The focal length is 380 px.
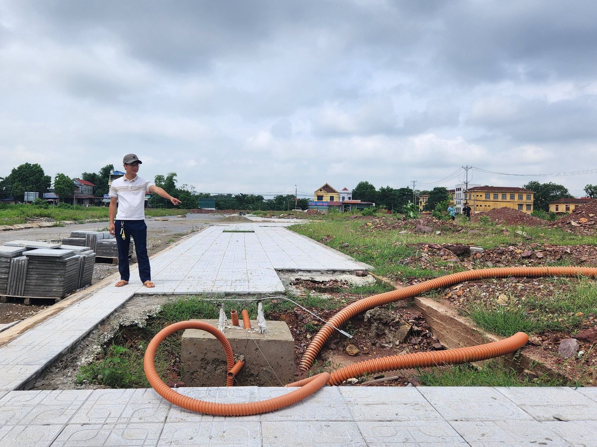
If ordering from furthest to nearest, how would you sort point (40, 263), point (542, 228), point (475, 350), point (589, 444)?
point (542, 228) → point (40, 263) → point (475, 350) → point (589, 444)

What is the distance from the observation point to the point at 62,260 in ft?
14.4

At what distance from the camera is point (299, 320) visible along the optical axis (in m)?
3.94

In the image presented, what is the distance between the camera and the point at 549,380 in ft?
8.30

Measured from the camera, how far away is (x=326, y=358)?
348 cm

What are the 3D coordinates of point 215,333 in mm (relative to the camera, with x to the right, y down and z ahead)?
(-541, 714, 2466)

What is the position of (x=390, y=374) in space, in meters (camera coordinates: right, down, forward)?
(0.68, 1.12, 2.88)

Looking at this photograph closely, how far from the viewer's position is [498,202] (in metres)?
71.2

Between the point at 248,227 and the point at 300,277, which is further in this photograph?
the point at 248,227

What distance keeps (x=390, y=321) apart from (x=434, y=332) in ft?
1.42

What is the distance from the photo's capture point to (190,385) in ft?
9.19

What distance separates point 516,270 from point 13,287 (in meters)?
5.87

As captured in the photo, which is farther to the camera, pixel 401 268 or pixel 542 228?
pixel 542 228

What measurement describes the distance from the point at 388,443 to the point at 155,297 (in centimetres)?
322

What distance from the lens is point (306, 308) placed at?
4.19 m

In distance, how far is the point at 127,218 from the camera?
460cm

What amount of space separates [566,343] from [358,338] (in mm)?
1665

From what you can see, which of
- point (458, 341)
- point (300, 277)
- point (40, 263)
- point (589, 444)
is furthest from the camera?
point (300, 277)

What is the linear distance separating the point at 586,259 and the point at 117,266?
311 inches

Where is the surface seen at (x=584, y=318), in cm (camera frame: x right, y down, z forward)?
(231, 77, 323)

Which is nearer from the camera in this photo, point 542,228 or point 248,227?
point 542,228

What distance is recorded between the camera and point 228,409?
184cm

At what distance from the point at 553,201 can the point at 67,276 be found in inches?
3168
